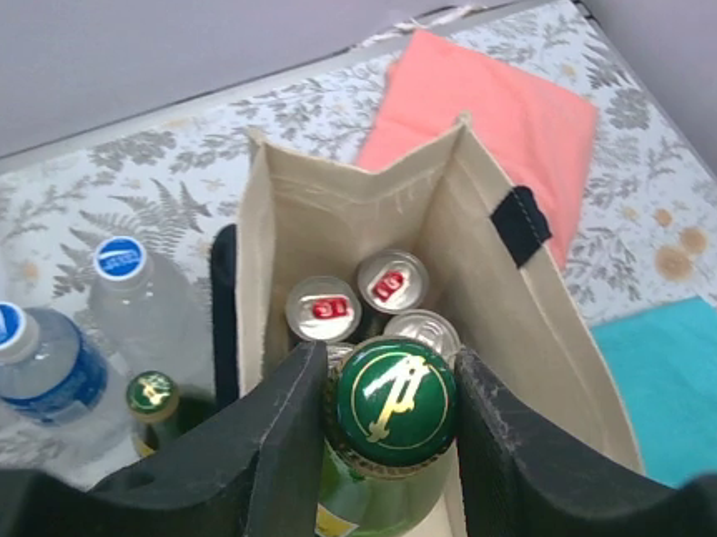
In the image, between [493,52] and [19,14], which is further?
[493,52]

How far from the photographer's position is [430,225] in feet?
1.531

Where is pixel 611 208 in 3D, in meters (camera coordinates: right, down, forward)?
(0.269, -0.064, 0.680)

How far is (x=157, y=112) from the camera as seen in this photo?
2.263 feet

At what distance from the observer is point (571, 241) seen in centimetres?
64.1

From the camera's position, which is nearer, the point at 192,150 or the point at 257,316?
the point at 257,316

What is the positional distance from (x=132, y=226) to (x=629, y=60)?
0.632 m

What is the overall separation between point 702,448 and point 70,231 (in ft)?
1.967

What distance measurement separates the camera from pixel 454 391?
12.3 centimetres

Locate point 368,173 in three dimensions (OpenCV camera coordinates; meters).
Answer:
(0.006, -0.053, 0.367)

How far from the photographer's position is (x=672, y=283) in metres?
0.646

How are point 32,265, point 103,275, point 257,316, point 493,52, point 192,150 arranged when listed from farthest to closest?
point 493,52 → point 192,150 → point 32,265 → point 103,275 → point 257,316

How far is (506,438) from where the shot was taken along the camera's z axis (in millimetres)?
91

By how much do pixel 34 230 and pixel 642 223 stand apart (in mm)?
602

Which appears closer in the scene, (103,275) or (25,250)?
(103,275)

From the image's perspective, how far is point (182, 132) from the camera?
0.676 meters

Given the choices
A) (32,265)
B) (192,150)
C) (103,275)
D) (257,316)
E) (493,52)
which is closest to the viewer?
(257,316)

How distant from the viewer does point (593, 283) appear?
2.095 ft

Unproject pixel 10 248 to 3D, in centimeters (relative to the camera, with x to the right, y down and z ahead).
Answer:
(-31.4, -1.8, 60.4)

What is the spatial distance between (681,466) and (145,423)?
435 millimetres

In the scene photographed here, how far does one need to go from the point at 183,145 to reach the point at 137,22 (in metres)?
0.121

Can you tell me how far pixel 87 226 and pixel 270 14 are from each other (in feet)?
0.909

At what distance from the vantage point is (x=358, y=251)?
0.465 m
